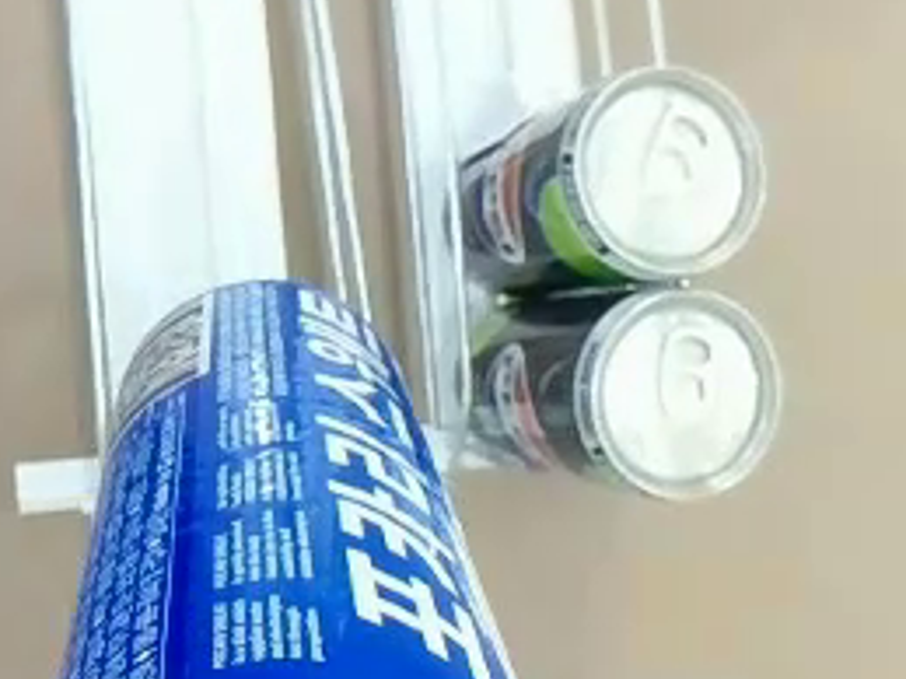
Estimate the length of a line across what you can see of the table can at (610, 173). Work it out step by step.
Physical span: about 5.2 cm
Endpoints: (605, 81), (616, 280)
Apparent span = sqrt((616 - 605)^2 + (280 - 81)^2) = 199 px
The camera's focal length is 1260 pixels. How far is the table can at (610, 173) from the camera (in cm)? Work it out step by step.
Depth = focal length * physical span / apparent span = 1260 * 5.2 / 199 = 32.9 cm
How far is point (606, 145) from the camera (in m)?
0.309
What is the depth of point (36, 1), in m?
0.432
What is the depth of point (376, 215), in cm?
44.8
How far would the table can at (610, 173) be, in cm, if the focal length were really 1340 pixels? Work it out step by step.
Depth = focal length * physical span / apparent span = 1340 * 5.2 / 199 = 35.0 cm
